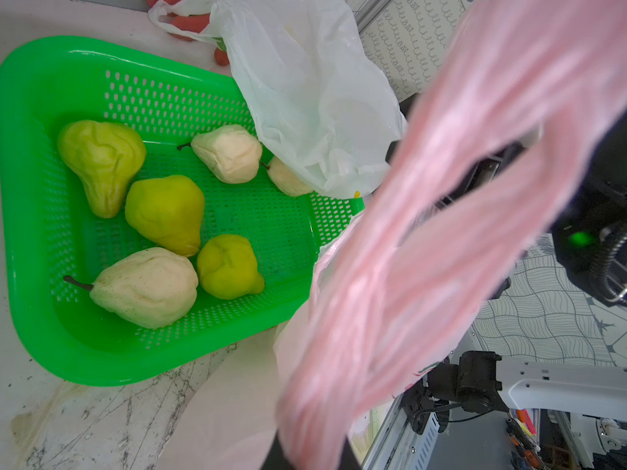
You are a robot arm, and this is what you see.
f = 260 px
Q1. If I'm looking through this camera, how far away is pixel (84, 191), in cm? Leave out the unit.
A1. 26.0

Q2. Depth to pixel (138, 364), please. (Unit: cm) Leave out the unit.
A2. 19.4

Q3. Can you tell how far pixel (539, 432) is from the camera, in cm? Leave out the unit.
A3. 96.6

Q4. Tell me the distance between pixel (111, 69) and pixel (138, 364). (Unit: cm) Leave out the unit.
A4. 24.1

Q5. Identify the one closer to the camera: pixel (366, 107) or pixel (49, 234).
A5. pixel (49, 234)

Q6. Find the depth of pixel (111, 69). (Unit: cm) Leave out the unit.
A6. 23.5

